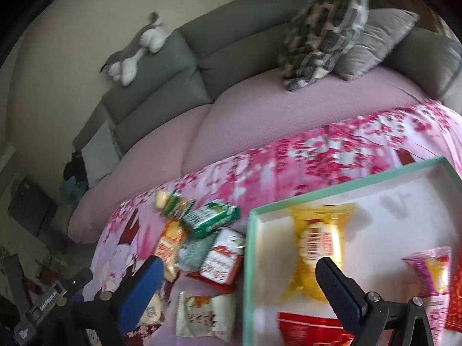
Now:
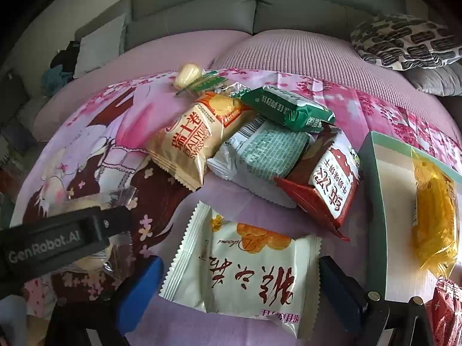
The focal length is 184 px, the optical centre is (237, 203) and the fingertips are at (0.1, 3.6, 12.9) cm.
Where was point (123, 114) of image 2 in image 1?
[136, 235]
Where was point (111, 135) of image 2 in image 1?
[134, 252]
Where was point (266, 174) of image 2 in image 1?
[194, 268]
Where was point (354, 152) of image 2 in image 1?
[237, 237]
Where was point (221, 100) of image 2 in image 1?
[172, 229]
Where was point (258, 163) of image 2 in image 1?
[190, 263]
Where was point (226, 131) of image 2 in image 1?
[180, 245]
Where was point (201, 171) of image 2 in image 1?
[173, 272]
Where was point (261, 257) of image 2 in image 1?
[202, 308]
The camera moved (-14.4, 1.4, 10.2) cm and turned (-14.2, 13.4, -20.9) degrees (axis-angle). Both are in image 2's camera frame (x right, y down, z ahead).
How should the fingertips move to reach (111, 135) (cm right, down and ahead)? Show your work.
Same point in image 1: (134, 252)
Lens distortion: too large to triangulate
Depth: about 18.1 cm
Right of the camera: about -16.2 cm
Down from the camera: about -8.6 cm
From the fingertips = (right, down, depth) - fingertips = (-16.2, -8.6, 18.1) - (0.1, 3.6, 12.9) = (-16.3, -12.2, 5.2) cm
Is that point where the fingertips would close? no
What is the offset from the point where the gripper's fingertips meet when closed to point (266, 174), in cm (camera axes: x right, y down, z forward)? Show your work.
Same point in image 1: (194, 268)
Lens distortion: small
Corrected for the turn = (194, 268) rotated by (14.2, -13.4, 20.9) degrees = (135, 196)
Disparity in x = 135 - 266 = -131 px
Pixels from centre = 135 - 237 = -102 px
Depth = (focal length * move right - pixels from centre * move ahead) / disparity = (184 * (-14.4) - (-102) * 10.2) / (-131) = (-2649.6 - (-1040.4)) / (-131) = -1609.2 / (-131) = 12.3 cm
Right of the camera = (x - centre x) * depth / focal length = (266 - 237) * 12.3 / 184 = 1.9 cm
Down from the camera = (y - centre y) * depth / focal length = (174 - 203) * 12.3 / 184 = -1.9 cm
From the fingertips = (right, down, depth) - fingertips = (1.9, -1.9, 12.3) - (0.1, 3.6, 12.9) = (1.8, -5.5, -0.6) cm
Is that point where the fingertips would close? no
